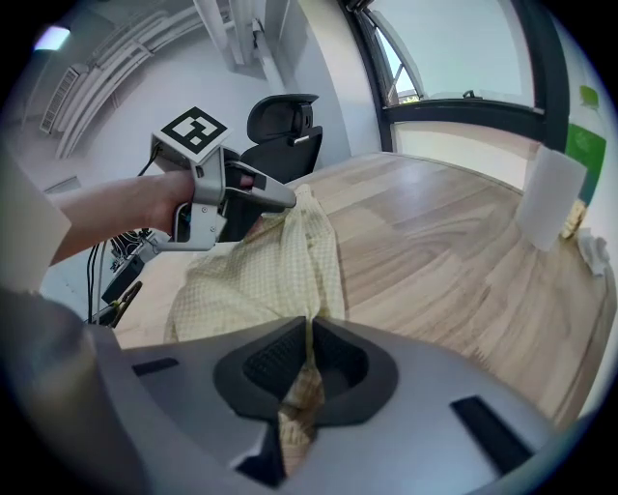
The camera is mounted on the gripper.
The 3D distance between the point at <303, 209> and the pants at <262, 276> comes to 0.13 m.
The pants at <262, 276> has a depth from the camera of 0.15 m.
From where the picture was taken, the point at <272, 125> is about 0.42 m away.
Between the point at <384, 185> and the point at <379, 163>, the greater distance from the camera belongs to the point at <379, 163>.
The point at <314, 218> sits 0.20 m from the camera.
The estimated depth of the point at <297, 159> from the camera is 0.64 m.
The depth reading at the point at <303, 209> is 0.23 m.
